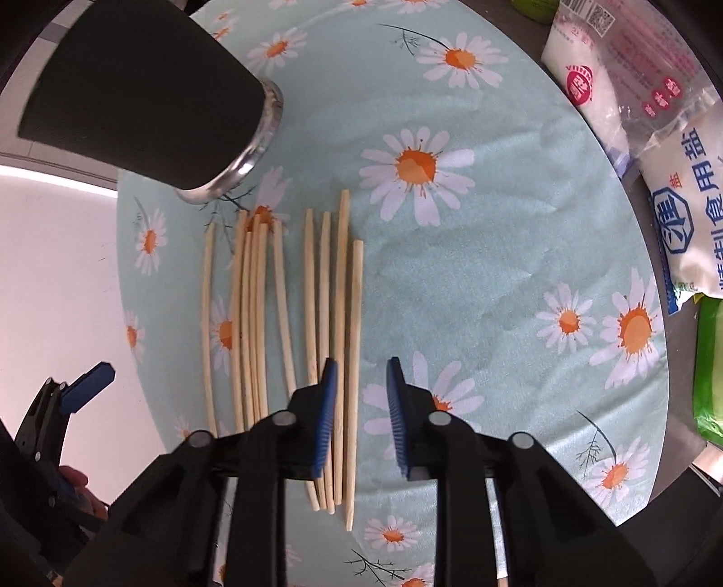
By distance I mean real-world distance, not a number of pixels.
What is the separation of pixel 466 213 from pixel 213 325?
192mm

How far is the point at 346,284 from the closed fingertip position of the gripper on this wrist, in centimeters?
5.7

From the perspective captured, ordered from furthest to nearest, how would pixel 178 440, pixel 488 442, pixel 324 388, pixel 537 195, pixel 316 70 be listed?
pixel 178 440
pixel 316 70
pixel 537 195
pixel 324 388
pixel 488 442

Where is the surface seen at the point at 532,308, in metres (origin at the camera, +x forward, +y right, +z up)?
(0.134, 0.098, -0.005)

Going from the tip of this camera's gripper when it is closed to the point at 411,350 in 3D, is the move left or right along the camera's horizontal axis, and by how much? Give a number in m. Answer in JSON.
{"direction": "right", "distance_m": 0.029}

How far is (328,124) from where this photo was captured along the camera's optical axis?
166mm

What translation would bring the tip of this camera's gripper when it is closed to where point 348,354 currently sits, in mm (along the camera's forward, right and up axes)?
(35, -7, 4)

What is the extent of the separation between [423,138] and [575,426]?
0.682 feet

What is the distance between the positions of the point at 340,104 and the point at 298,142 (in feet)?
0.137

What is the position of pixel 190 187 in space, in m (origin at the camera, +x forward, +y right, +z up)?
(0.177, -0.133, 0.088)

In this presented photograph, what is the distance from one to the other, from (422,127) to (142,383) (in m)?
0.359

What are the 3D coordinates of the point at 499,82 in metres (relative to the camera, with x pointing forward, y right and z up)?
(0.129, 0.097, 0.151)

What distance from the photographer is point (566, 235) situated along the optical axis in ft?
0.413

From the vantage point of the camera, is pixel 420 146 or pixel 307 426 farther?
pixel 420 146

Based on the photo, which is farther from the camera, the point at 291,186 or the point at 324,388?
the point at 291,186

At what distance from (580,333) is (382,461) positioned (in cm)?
14.9

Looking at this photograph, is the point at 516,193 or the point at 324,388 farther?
the point at 516,193

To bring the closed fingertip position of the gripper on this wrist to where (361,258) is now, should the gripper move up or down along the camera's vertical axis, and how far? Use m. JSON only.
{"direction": "up", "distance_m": 0.061}

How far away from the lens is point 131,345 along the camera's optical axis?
235mm

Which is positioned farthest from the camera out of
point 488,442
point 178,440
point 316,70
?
point 178,440

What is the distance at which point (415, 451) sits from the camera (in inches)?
2.77

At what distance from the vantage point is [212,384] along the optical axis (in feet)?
0.643

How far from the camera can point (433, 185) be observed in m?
0.148

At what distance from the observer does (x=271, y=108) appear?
17.8cm

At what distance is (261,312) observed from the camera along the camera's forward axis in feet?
0.587

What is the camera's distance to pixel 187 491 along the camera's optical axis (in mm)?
48

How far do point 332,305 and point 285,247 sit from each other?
1.95 inches
